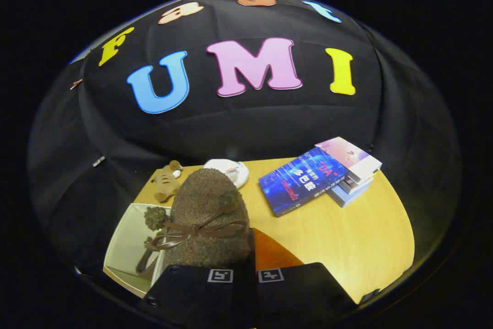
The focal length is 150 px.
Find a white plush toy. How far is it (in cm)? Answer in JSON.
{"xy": [233, 168], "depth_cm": 47.7}
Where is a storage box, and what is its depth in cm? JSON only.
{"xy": [133, 236], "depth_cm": 30.7}
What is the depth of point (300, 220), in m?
0.404
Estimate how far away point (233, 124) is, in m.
0.650
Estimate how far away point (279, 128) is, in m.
0.663
